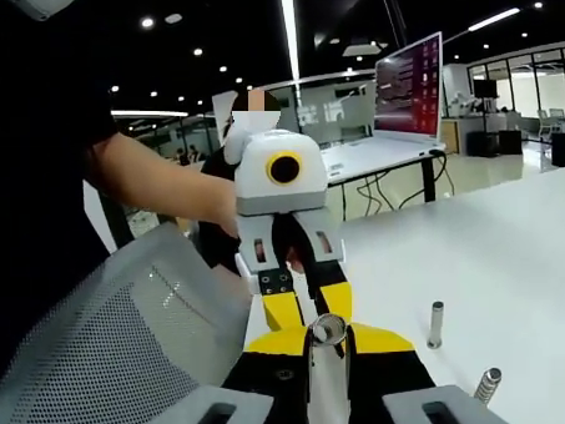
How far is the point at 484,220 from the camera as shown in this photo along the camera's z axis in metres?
0.42

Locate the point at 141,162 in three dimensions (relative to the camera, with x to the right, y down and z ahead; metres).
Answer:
(-0.194, -0.065, 0.320)

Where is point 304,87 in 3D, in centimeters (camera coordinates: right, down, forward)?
(43.8, -279.4, 549.2)

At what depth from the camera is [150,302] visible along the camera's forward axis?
251 mm

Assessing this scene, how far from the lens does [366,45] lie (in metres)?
4.44

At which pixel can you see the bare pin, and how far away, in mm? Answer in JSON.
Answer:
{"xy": [437, 326], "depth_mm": 203}

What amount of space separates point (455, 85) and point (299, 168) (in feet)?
21.20

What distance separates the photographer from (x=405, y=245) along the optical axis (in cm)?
43.3

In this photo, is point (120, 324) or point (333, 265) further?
point (120, 324)

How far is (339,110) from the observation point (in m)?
5.41

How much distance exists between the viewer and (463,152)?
4.20 m

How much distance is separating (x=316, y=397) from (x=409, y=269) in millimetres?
242

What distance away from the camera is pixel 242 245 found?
0.662ft

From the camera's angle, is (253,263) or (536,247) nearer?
(253,263)

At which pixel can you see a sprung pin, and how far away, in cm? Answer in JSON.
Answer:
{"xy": [487, 383], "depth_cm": 11.4}

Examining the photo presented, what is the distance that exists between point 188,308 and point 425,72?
59.5cm

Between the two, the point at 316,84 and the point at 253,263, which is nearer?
the point at 253,263

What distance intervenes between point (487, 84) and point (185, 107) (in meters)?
6.49

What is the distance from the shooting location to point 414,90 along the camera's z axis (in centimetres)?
49.7
